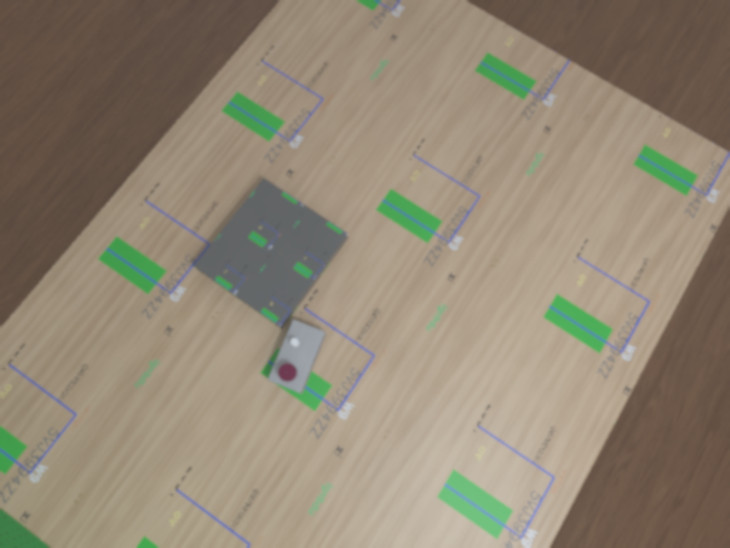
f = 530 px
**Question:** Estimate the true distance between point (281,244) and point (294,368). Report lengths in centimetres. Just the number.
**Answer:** 16

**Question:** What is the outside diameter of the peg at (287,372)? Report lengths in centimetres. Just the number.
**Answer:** 2

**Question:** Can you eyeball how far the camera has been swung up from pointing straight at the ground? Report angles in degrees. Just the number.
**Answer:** 14

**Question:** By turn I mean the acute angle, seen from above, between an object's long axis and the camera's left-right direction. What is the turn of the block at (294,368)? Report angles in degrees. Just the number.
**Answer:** 69

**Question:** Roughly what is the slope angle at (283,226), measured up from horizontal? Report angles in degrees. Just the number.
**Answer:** 0

